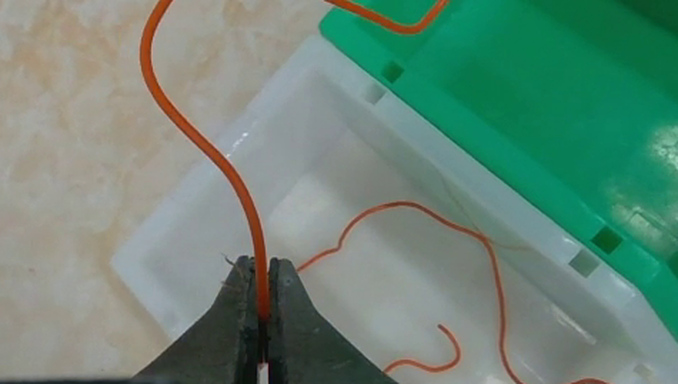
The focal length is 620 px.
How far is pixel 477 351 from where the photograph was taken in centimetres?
27.5

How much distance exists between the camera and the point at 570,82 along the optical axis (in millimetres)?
289

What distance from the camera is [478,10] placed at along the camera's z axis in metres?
0.30

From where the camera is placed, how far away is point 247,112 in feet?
0.76

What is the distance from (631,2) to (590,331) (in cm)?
14.4

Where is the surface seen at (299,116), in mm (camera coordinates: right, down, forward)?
(-17, -30, 248)

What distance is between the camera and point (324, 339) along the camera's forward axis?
9.4 centimetres

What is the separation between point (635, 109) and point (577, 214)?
0.338 ft

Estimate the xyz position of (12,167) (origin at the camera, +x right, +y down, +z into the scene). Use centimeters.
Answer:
(-19.1, -1.4, 34.0)

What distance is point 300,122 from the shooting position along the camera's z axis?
25.2 centimetres

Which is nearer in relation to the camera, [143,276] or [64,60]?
[143,276]

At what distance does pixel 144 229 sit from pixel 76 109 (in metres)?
0.14

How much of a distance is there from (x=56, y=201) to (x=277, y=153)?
15.2cm

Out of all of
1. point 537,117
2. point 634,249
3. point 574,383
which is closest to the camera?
point 634,249

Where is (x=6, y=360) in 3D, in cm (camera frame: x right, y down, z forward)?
(-18.3, 9.3, 31.8)

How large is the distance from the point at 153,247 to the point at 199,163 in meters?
0.04

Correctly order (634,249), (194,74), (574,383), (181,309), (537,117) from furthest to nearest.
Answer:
(194,74) → (537,117) → (574,383) → (181,309) → (634,249)

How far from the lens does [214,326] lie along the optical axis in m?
0.10

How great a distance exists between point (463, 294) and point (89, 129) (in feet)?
0.72

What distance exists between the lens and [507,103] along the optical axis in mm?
292

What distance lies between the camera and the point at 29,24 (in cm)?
35.6

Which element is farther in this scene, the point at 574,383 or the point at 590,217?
the point at 574,383
